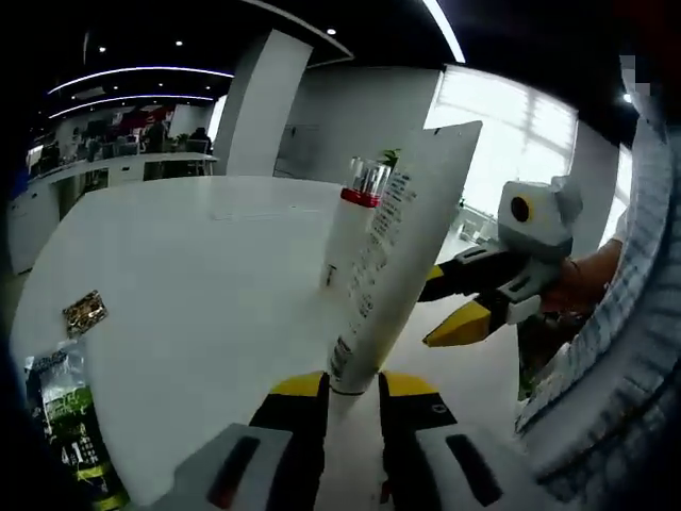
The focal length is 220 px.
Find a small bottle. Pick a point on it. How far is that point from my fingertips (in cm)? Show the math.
Where the fingertips would meet: pixel (346, 354), depth: about 12.4 cm
Small bottle: pixel (360, 197), depth: about 22.1 cm
Ahead = object depth - fingertip depth = 22.1 - 12.4 = 9.7 cm
Right of the fingertips: about 1.2 cm
Down from the fingertips: about -12.2 cm
Distance = sqrt(ahead^2 + right^2 + down^2) = sqrt(9.7^2 + 1.2^2 + (-12.2)^2) = 15.6 cm
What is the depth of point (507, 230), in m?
0.178
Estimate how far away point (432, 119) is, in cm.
197.3
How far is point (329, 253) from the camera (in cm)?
25.3
